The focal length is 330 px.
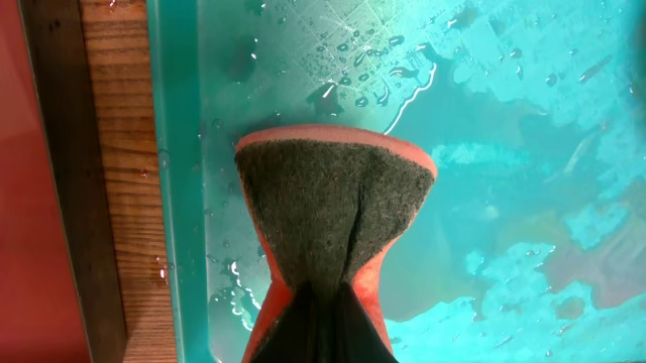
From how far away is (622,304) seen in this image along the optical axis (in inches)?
8.68

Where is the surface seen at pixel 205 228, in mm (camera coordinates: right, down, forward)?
(-59, 22, 161)

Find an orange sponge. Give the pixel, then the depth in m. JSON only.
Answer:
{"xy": [333, 203], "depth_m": 0.092}

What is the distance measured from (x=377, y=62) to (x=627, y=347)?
28.0 cm

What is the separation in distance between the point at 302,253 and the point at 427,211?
0.10m

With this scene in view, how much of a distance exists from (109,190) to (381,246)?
12.9 centimetres

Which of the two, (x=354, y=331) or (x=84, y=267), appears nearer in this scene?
(x=354, y=331)

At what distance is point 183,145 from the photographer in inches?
5.51

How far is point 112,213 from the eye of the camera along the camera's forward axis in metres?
0.15

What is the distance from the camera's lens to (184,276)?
16.1cm

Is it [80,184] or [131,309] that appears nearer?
[80,184]

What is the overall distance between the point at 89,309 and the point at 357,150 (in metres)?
0.13

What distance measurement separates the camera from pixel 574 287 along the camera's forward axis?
0.21 meters

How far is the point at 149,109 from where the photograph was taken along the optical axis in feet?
0.46

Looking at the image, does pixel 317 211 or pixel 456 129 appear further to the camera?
pixel 456 129

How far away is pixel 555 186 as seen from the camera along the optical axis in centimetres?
17.9

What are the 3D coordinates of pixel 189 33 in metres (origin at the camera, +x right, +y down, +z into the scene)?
(-0.053, -0.059, 0.128)

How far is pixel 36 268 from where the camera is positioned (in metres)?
0.16
